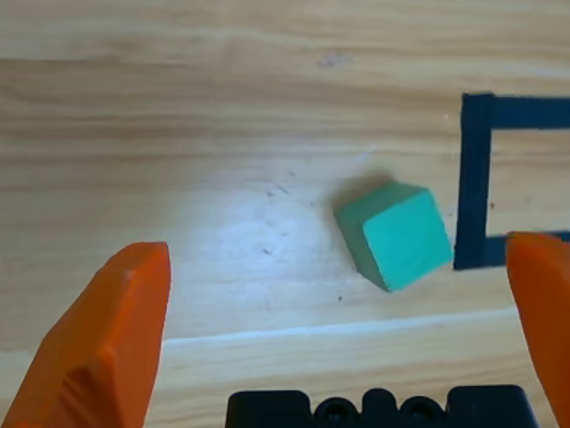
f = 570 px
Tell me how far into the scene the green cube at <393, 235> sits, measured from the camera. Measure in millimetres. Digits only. 278
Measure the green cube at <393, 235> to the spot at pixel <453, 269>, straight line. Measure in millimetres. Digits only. 77
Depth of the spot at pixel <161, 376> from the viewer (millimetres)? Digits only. 302
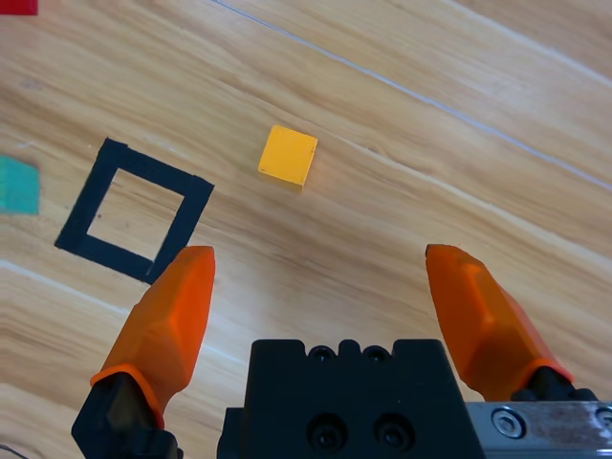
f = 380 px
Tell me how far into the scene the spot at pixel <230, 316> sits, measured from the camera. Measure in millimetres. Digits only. 326
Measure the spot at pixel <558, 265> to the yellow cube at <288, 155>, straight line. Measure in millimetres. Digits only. 276
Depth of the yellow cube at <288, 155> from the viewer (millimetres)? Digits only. 297
